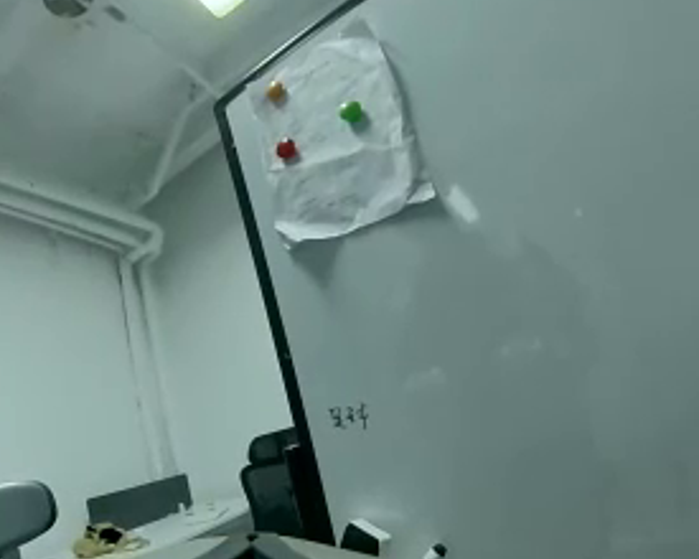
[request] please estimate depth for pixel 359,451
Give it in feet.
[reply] approx. 1.4 ft
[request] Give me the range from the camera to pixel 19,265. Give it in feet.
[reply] approx. 6.3 ft
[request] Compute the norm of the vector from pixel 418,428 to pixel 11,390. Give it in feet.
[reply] approx. 7.5 ft
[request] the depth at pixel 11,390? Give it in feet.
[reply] approx. 5.1 ft
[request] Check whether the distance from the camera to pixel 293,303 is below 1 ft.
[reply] no
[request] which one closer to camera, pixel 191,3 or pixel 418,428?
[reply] pixel 418,428
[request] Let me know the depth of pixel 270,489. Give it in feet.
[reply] approx. 5.9 ft
